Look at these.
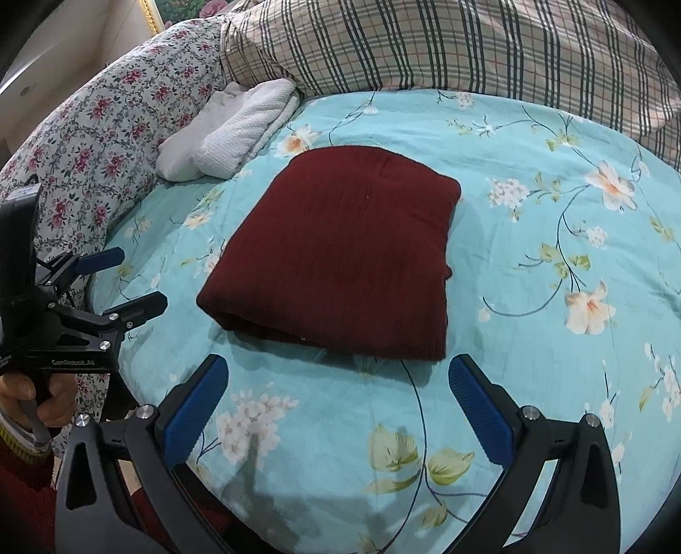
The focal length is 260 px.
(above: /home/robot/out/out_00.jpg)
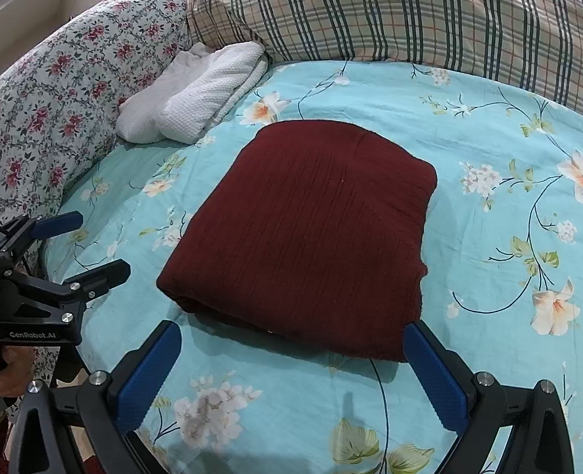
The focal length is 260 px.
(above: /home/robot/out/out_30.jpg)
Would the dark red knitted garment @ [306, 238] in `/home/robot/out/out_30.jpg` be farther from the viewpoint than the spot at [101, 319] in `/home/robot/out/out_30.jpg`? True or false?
false
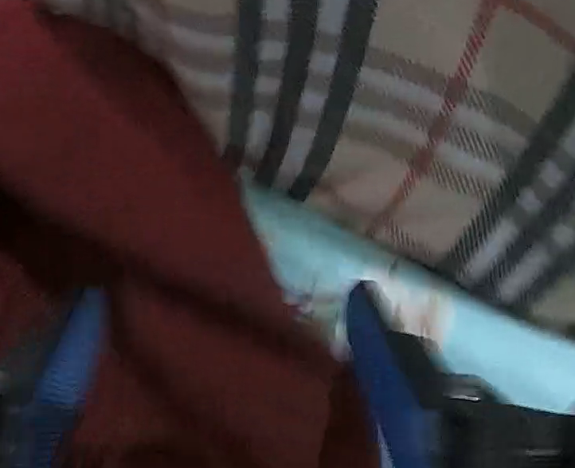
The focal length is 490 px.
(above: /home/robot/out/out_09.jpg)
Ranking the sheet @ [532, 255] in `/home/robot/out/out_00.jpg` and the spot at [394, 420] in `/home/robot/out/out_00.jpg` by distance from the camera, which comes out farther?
the sheet @ [532, 255] in `/home/robot/out/out_00.jpg`
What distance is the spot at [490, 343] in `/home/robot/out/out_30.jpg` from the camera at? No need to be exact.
16 cm
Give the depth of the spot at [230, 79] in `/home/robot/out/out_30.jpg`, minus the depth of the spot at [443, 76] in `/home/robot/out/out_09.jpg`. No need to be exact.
39 cm
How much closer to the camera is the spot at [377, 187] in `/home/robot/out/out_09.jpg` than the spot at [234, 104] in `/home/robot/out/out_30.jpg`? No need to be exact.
38 cm
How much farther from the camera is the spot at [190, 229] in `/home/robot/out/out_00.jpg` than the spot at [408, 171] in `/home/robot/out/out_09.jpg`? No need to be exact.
27 cm
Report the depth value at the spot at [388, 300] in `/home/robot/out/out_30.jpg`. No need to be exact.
16 cm
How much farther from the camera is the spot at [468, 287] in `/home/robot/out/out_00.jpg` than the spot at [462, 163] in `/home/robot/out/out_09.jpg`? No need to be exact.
11 cm
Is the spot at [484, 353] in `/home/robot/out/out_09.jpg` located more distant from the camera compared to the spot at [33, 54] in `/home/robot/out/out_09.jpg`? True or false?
true
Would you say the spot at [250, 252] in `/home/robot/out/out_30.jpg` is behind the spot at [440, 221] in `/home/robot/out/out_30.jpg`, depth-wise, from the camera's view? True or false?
false
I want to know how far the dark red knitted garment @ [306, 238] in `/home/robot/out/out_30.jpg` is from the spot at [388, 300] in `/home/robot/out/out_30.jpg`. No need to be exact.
8 cm
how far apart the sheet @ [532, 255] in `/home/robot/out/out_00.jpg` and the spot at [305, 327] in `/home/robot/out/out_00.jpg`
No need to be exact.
24 cm
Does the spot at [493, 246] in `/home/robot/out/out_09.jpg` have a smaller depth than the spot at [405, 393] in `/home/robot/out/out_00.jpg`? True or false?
true
